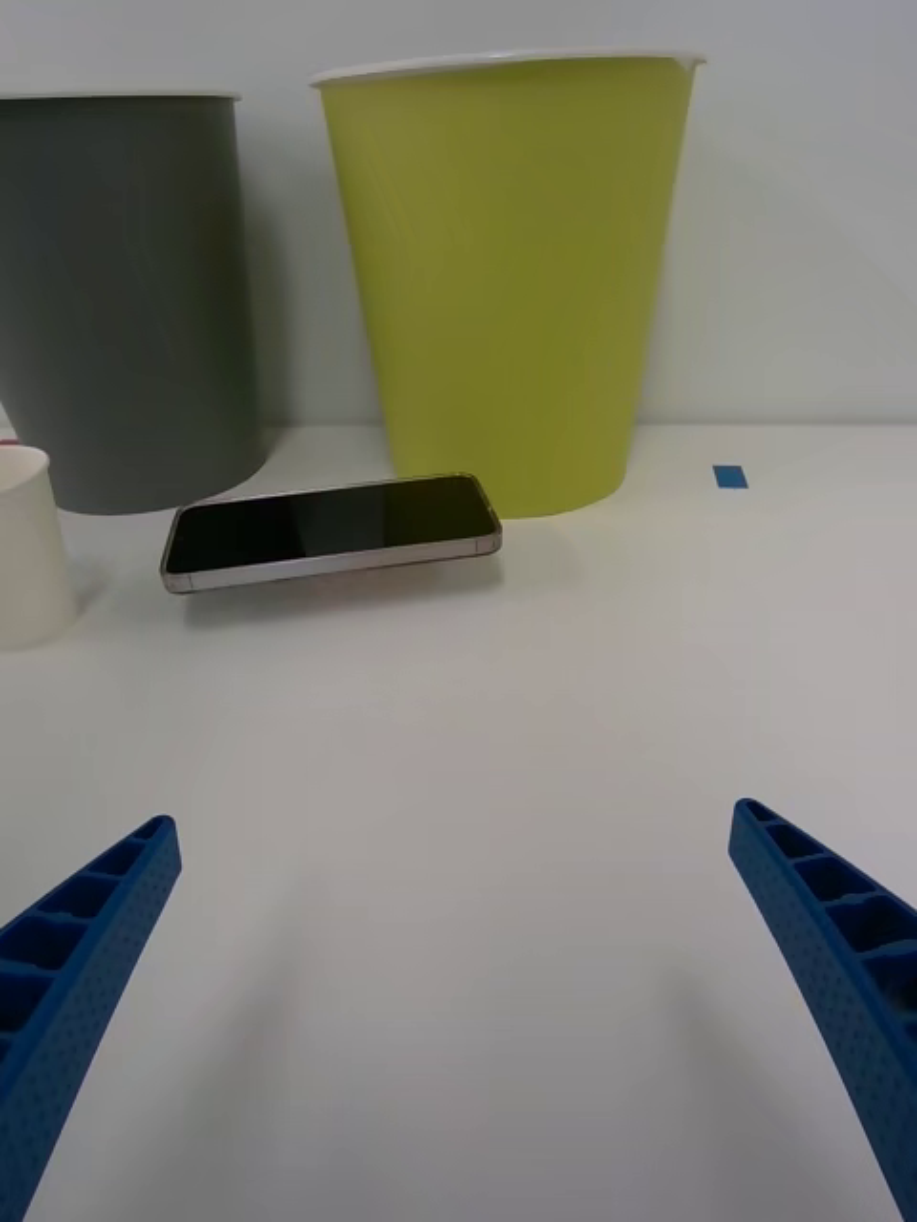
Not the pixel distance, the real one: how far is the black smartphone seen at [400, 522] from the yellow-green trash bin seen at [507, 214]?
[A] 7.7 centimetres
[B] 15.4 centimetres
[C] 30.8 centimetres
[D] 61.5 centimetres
[B] 15.4 centimetres
